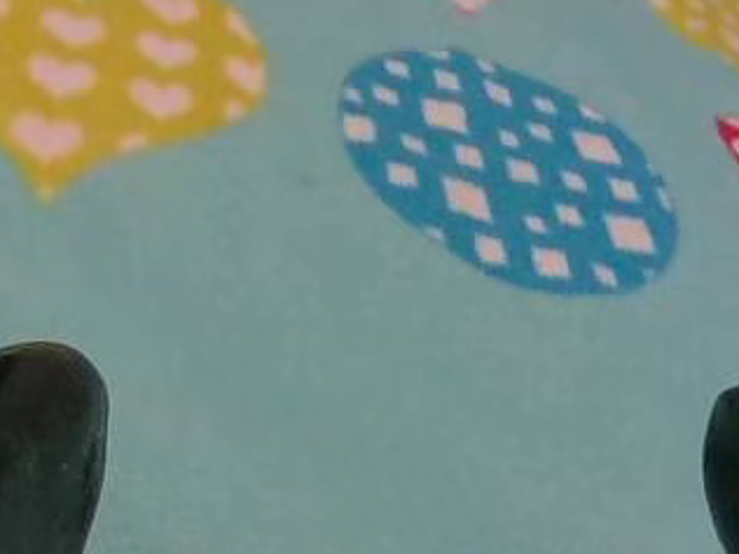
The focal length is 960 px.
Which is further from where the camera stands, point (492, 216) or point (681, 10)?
point (681, 10)

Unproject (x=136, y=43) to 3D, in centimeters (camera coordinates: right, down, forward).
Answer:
(-7.6, -7.6, 32.0)

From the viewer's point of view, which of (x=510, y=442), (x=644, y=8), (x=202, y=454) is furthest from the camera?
(x=644, y=8)

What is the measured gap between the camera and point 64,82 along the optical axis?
0.292 m

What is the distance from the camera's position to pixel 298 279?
0.874ft

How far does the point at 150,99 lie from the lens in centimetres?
30.1

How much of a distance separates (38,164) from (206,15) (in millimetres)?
108

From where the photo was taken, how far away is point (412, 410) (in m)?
0.246

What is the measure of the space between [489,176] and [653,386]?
3.73 inches

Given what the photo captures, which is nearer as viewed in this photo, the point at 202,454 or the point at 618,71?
the point at 202,454

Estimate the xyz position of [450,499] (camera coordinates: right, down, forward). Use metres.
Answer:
(0.020, 0.054, 0.228)

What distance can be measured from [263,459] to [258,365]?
29 mm

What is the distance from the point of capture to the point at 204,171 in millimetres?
285

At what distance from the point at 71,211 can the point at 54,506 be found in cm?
18.5

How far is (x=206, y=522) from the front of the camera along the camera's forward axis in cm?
20.1

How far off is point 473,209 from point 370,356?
0.276ft

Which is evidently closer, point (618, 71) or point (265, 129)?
point (265, 129)

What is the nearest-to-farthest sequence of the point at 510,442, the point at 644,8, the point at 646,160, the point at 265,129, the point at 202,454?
the point at 202,454, the point at 510,442, the point at 265,129, the point at 646,160, the point at 644,8

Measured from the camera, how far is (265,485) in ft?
0.701

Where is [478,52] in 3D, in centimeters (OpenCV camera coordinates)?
(4.4, -9.0, 39.6)

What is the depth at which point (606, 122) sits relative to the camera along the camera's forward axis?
0.389m

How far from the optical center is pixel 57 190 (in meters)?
0.259
